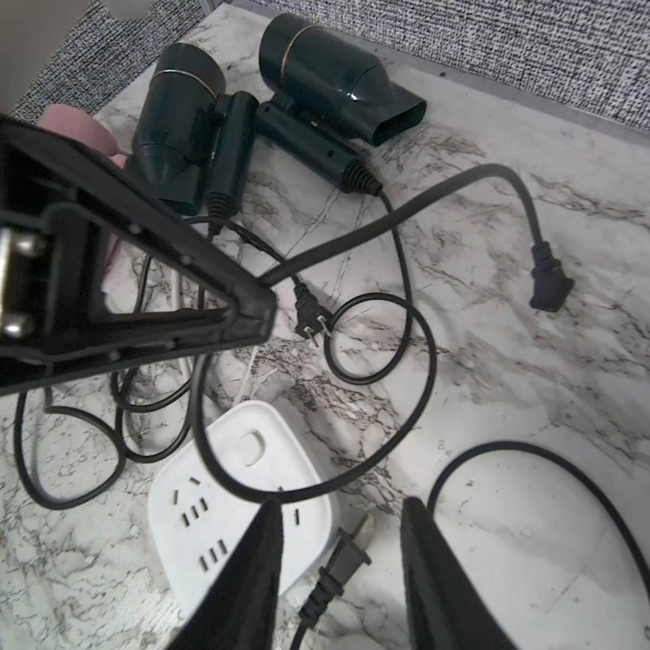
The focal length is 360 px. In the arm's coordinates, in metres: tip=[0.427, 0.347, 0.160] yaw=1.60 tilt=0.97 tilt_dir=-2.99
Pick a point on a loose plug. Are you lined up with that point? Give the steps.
Loose plug: pixel (344, 557)
Going straight down, the gripper lands at: (385, 524)
Gap right in the picture ≈ -0.021 m
Gap up in the picture ≈ -0.015 m
Picture right, in the arm's axes = (cos(yaw), sin(yaw)) = (cos(1.60), sin(1.60)) = (-0.029, 1.000)
Picture up, in the arm's axes = (-sin(yaw), cos(yaw)) = (-1.000, -0.029)
Move = gap right * picture right + gap up * picture up = -0.021 * (-0.029, 1.000) + (-0.015) * (-1.000, -0.029) = (0.016, -0.021) m
Target = tip + move = (0.427, 0.347) + (0.016, -0.021) = (0.443, 0.326) m
Distance to move = sqrt(0.016^2 + (-0.021)^2) = 0.026 m
Lined up (within 0.02 m)? 0.026 >= 0.02, so no
